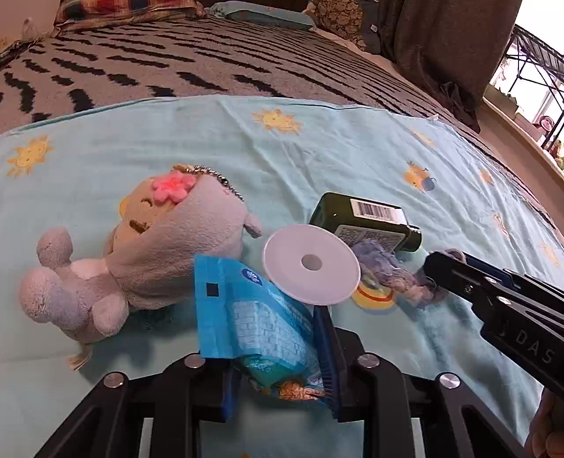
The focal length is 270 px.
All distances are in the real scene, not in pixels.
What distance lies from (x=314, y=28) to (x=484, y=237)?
4.751ft

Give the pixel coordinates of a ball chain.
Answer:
[222,179]

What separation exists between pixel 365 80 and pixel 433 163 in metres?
0.425

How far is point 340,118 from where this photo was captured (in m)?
0.359

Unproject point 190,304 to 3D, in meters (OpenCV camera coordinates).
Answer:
(-0.051, 0.041, 0.140)

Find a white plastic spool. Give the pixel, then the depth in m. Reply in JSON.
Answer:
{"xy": [311, 262], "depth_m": 0.127}

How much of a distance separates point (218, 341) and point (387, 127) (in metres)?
0.407

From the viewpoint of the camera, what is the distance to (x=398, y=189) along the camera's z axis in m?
0.264

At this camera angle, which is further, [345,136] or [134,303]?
[345,136]

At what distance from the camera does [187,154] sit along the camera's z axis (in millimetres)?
224

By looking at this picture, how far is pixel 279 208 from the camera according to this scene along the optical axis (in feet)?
0.667

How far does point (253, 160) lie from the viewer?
0.773ft

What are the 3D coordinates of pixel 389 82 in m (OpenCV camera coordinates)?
(0.347, -0.482, 0.746)

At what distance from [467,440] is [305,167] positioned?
233mm

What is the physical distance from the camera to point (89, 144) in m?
0.210

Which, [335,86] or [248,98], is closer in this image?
[248,98]

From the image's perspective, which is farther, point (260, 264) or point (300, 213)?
point (300, 213)

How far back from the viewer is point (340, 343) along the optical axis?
8.7cm

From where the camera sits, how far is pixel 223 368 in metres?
0.075
